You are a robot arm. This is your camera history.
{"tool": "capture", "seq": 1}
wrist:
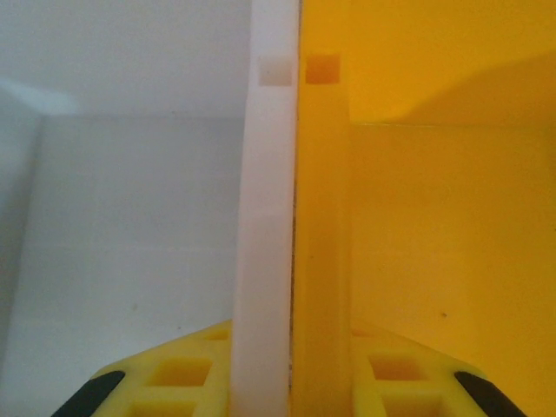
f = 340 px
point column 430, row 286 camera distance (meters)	0.133
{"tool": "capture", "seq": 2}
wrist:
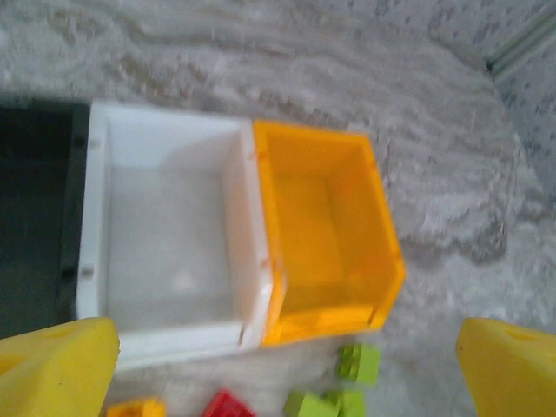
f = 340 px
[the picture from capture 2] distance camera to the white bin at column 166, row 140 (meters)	0.281
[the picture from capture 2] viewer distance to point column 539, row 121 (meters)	0.640
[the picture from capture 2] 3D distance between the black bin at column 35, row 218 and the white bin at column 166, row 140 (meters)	0.119
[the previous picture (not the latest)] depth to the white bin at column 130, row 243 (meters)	0.147
